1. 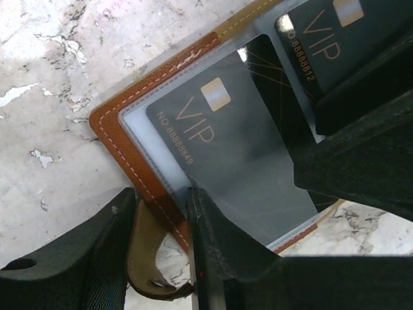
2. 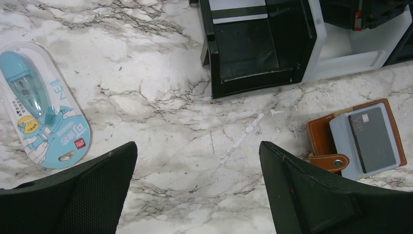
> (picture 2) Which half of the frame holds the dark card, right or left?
right
